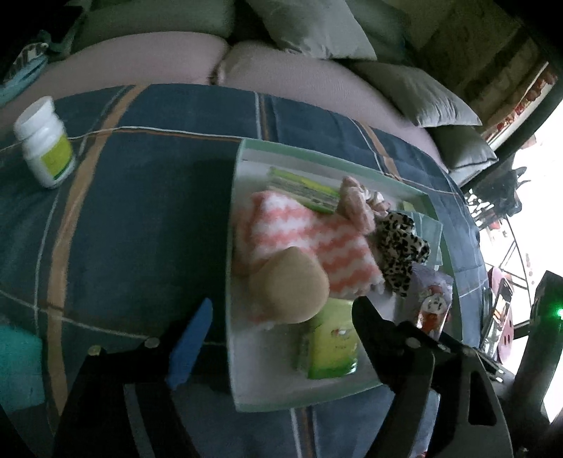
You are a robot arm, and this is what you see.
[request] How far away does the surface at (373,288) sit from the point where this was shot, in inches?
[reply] The range from the camera to the surface at (373,288) is 7.9 in.
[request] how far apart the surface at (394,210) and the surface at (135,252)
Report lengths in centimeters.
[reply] In the real scene, the surface at (394,210) and the surface at (135,252) are separated by 31.0 cm, point to point.
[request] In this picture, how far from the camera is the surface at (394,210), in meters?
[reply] From the viewpoint of this photo, the surface at (394,210) is 0.273 m away.
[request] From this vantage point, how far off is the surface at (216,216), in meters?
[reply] The range from the camera to the surface at (216,216) is 0.185 m.
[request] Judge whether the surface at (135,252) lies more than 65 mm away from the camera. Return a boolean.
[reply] true
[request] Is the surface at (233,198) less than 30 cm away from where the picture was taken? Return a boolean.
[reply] true
